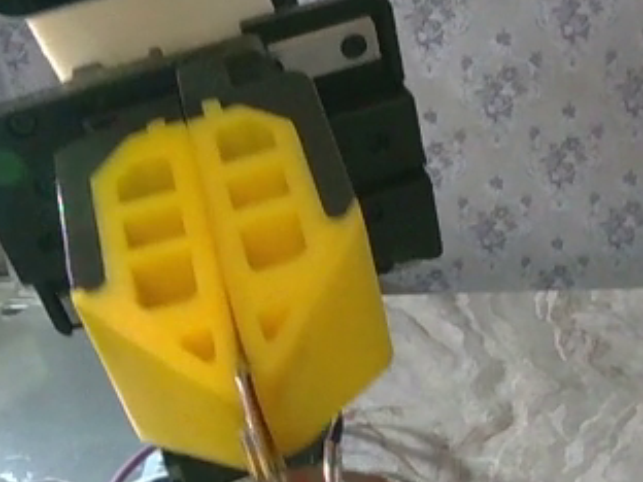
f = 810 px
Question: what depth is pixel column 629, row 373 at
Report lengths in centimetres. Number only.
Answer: 59.4

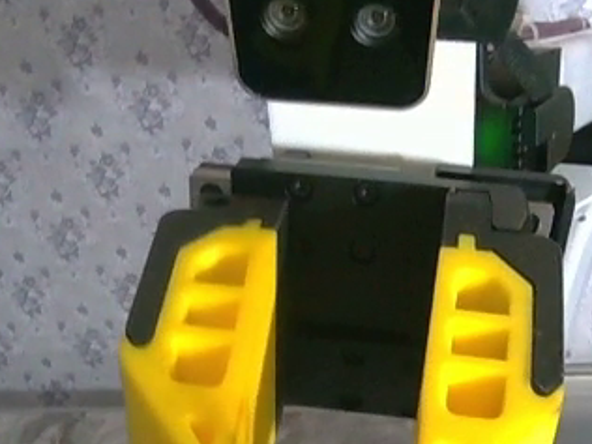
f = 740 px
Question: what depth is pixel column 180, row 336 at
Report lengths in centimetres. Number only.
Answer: 14.1

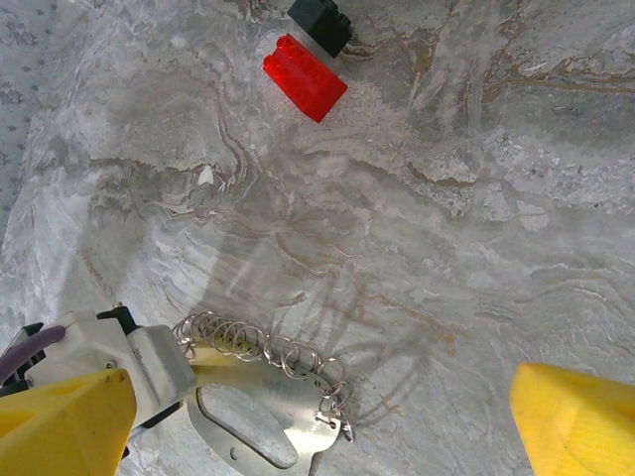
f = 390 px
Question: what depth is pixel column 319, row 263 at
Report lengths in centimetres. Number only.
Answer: 24.8

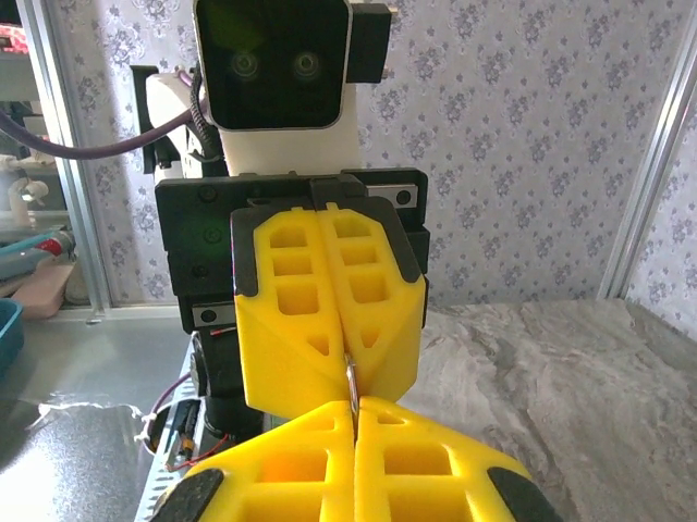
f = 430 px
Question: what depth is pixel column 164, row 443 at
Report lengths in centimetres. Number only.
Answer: 49.5

